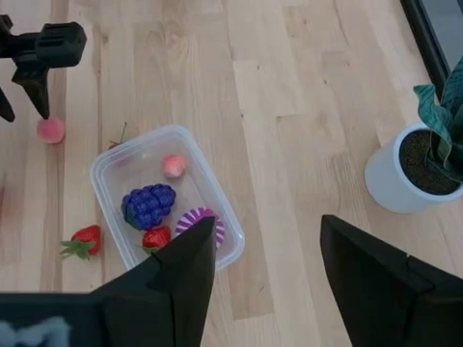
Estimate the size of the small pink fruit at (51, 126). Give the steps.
Real size ~ 3.3 cm
Edges: (51, 117), (51, 143)
Size in the image = 143 - 117 = 26 px
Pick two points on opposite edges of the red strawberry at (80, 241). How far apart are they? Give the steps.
Real size ~ 3.0 cm
Edges: (75, 233), (90, 255)
Size in the image = sqrt((90 - 75)**2 + (255 - 233)**2) = 27 px
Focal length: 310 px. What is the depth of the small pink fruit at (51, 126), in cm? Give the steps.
Distance from the camera = focal length * real size / size in the image = 310 * 3.3 / 26 = 39.3 cm
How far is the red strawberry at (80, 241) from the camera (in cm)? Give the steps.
Distance from the camera = focal length * real size / size in the image = 310 * 3.0 / 27 = 34.4 cm
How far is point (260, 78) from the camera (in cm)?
45.4
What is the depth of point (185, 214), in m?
0.35
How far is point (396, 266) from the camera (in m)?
0.07
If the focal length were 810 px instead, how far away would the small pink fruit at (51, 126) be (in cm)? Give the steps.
Distance from the camera = focal length * real size / size in the image = 810 * 3.3 / 26 = 102.8 cm
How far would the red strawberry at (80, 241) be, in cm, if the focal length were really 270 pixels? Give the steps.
Distance from the camera = focal length * real size / size in the image = 270 * 3.0 / 27 = 30.0 cm
